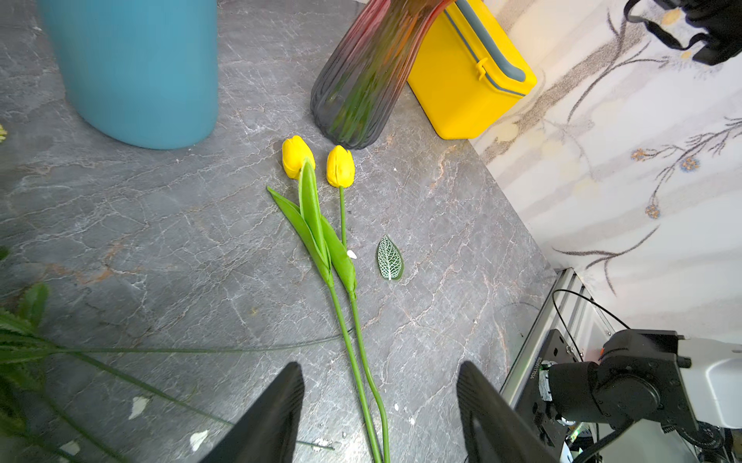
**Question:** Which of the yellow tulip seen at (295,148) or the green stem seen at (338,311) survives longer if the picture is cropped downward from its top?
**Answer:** the green stem

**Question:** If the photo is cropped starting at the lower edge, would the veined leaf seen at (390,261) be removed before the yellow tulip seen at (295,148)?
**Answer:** yes

